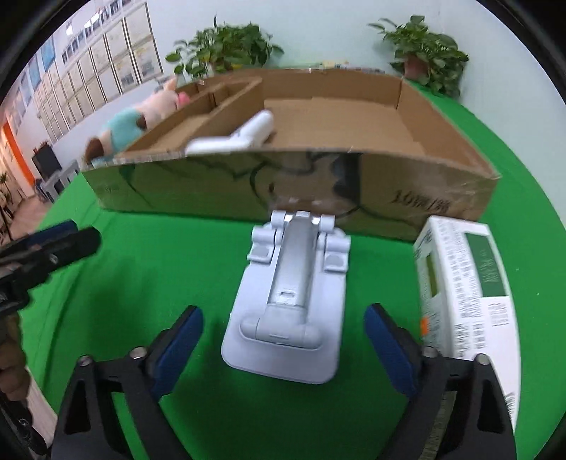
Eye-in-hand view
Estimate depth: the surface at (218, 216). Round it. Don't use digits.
Seven inches.
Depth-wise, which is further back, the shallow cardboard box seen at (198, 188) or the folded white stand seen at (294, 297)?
The shallow cardboard box.
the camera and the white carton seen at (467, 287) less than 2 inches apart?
No.
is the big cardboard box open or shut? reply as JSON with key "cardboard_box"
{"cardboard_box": "open"}
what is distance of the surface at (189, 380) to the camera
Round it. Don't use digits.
Four inches.
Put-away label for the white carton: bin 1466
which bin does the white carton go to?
The white carton goes to bin 1466.
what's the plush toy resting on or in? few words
in the left end of the cardboard box
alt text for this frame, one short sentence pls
A folded white device lies on a green tabletop between black gripper fingers, with a cardboard box behind it.
